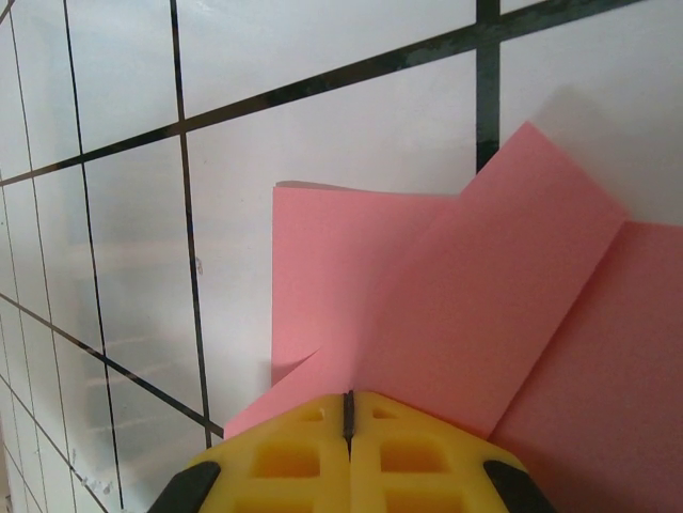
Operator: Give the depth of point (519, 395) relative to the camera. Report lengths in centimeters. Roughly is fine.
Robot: approximately 7 centimeters
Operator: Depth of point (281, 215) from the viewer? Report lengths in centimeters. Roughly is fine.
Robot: approximately 10 centimeters
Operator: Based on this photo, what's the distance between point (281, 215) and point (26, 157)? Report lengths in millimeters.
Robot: approximately 260 millimeters
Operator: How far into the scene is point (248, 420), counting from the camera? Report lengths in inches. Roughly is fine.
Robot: approximately 5 inches
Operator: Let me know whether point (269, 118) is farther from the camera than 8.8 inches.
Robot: no
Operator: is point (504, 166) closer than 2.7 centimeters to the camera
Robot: no
